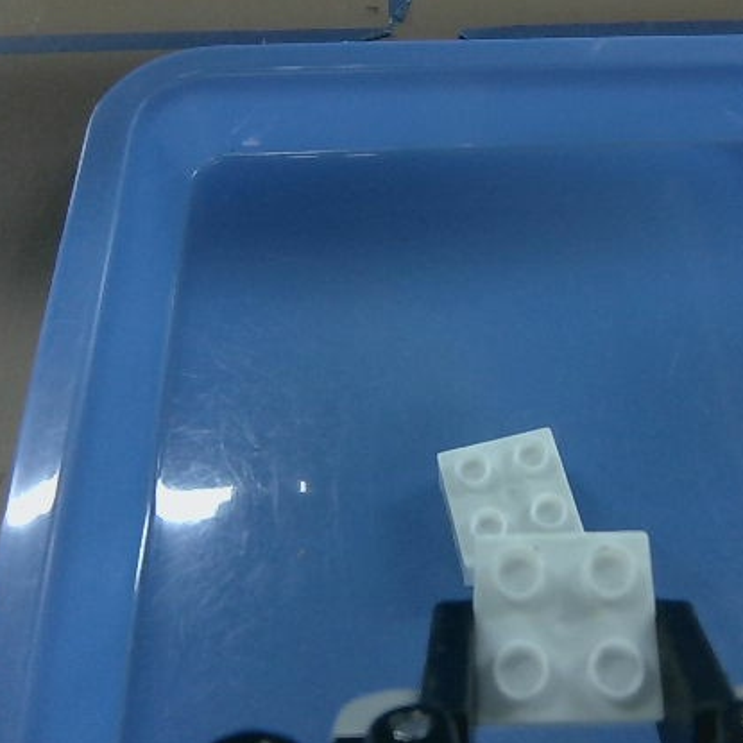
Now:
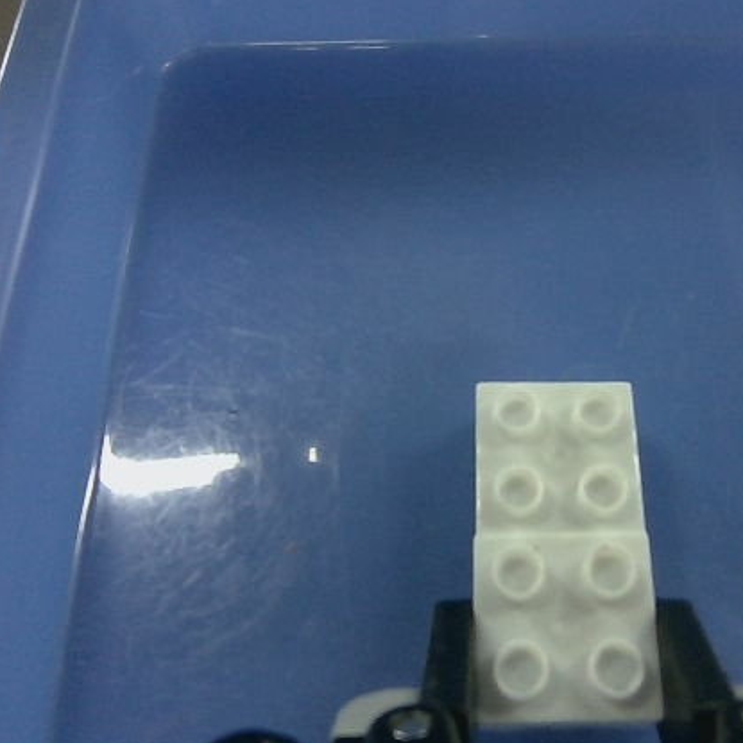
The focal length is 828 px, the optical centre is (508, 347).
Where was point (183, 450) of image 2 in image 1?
[218, 480]
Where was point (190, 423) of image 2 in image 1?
[223, 459]
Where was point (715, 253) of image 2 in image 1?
[630, 319]
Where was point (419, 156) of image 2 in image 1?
[399, 244]
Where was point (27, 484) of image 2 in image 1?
[103, 507]
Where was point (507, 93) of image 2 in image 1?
[468, 191]
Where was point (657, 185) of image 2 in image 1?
[587, 265]
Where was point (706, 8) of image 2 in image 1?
[627, 120]
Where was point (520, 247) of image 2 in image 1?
[478, 317]
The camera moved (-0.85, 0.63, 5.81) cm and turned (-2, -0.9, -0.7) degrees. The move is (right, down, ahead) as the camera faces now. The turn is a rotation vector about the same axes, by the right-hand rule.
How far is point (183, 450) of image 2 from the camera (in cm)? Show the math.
Match in image 1: (218, 480)
Lens distortion: small
Without the rotation = (218, 480) rotated by (2, 0.9, 0.7) degrees = (232, 446)
Parallax in x = 232 - 183 = 49 px
Pixels from centre = 232 - 508 = -276 px
Depth = (focal length * move right - pixels from centre * move ahead) / parallax = (828 * (-0.85) - (-276) * 5.81) / 49 = (-703.8 - (-1603.56)) / 49 = 899.76 / 49 = 18.4 cm
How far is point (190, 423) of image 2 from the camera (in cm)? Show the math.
Match in image 1: (223, 459)
Lens distortion: small
Without the rotation = (223, 459) rotated by (2, 0.9, 0.7) degrees = (237, 426)
Parallax in x = 237 - 190 = 47 px
Pixels from centre = 237 - 508 = -271 px
Depth = (focal length * move right - pixels from centre * move ahead) / parallax = (828 * (-0.85) - (-271) * 5.81) / 47 = (-703.8 - (-1574.51)) / 47 = 870.71 / 47 = 18.5 cm
